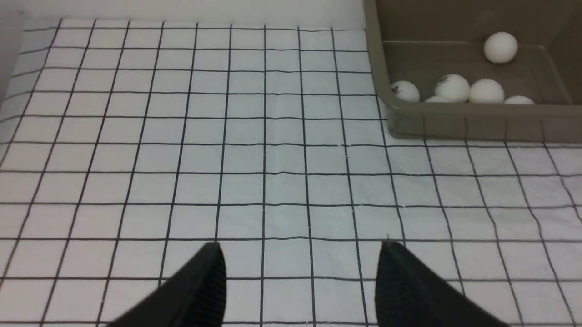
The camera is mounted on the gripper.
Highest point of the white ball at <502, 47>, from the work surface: 1.9 inches
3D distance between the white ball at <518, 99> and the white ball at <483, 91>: 1.6 inches
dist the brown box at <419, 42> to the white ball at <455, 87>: 4.6 inches
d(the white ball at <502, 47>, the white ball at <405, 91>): 5.8 inches
